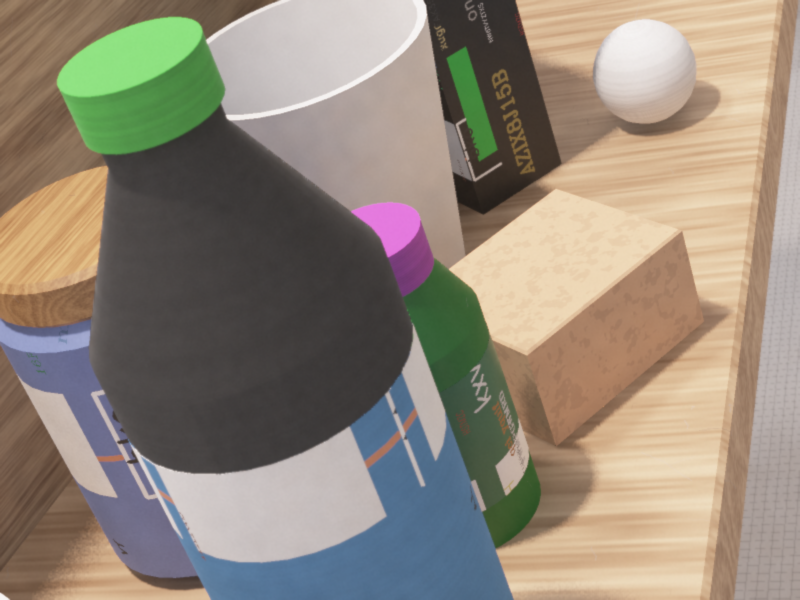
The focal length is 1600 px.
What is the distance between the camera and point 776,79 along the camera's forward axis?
0.638m

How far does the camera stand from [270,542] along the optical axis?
13.32 inches

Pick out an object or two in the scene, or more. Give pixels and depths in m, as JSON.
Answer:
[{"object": "bottle", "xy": [263, 351], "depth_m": 0.315}, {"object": "box", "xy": [580, 305], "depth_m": 0.478}]

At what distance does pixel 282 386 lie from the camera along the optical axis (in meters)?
0.317

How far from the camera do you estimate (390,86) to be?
1.683 feet

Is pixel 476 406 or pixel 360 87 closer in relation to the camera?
pixel 476 406

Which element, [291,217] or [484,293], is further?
[484,293]

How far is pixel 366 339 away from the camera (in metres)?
0.326

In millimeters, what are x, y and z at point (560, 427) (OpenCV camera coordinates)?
(49, 39, 486)

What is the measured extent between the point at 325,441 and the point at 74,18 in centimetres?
27.0

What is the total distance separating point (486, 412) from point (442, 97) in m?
0.176

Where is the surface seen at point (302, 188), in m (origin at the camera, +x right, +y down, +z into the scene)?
(-0.020, -0.023, 0.329)

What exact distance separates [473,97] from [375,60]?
39 millimetres

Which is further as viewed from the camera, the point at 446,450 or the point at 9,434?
the point at 9,434

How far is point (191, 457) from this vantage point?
0.328m

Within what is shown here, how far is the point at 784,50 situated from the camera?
26.35 inches

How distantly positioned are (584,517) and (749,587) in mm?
1284

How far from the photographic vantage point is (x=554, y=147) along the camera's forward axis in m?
0.616
